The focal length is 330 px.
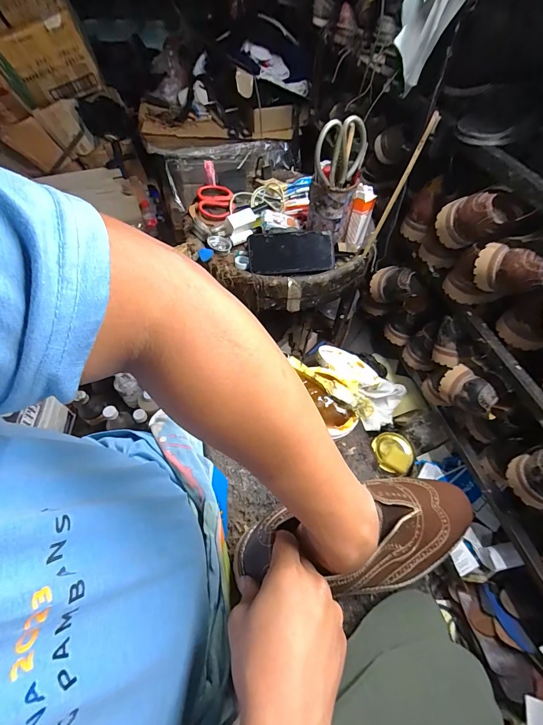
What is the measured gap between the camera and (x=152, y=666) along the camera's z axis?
215 mm

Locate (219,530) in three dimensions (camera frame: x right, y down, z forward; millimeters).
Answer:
(-58, 190, 372)

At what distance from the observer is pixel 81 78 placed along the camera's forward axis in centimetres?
110.6

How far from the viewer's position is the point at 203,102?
1.166m

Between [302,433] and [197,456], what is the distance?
254mm

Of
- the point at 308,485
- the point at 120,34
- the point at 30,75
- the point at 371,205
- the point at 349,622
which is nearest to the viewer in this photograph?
the point at 308,485

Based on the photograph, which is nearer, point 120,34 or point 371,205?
point 371,205

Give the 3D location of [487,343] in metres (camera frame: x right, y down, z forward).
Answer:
(0.388, -0.035, 0.590)

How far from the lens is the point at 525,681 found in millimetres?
612

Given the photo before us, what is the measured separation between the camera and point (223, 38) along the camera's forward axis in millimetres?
1120

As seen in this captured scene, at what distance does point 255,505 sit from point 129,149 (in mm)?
1416

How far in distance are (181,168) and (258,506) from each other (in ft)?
3.912

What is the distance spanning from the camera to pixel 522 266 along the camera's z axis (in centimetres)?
49.9

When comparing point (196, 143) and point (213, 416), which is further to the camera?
point (196, 143)

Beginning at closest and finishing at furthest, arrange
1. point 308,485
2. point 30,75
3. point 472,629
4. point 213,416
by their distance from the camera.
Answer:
point 213,416, point 308,485, point 472,629, point 30,75

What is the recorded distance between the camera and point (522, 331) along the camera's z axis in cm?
55.3

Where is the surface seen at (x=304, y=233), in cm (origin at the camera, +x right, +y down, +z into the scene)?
(6.2, -24.3, 62.0)

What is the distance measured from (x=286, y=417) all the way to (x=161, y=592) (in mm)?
162

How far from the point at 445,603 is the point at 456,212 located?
0.836 m

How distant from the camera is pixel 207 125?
1160 millimetres

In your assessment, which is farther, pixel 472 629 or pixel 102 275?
pixel 472 629

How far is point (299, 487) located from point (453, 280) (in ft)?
1.908

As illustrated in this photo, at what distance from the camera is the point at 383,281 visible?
31.35 inches
